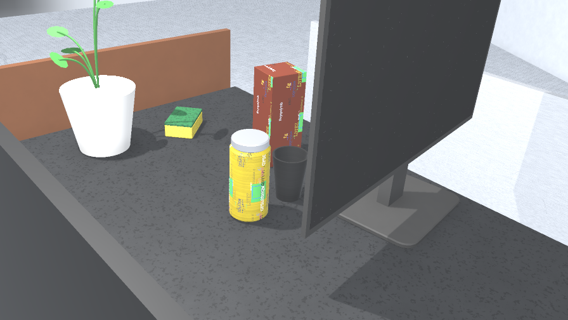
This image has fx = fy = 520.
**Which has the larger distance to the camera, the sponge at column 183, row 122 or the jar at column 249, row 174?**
Seen from the camera, of the sponge at column 183, row 122 and the jar at column 249, row 174 the further one is the sponge.

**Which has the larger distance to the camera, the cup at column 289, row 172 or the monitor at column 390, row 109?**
Seen from the camera, of the cup at column 289, row 172 and the monitor at column 390, row 109 the further one is the cup.

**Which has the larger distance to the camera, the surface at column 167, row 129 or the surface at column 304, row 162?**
Seen from the camera, of the surface at column 167, row 129 and the surface at column 304, row 162 the further one is the surface at column 167, row 129.

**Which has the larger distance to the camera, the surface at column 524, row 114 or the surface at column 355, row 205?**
Seen from the camera, of the surface at column 524, row 114 and the surface at column 355, row 205 the further one is the surface at column 524, row 114.

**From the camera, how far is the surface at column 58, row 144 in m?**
From the viewpoint of this photo, the surface at column 58, row 144 is 1.130 m away.

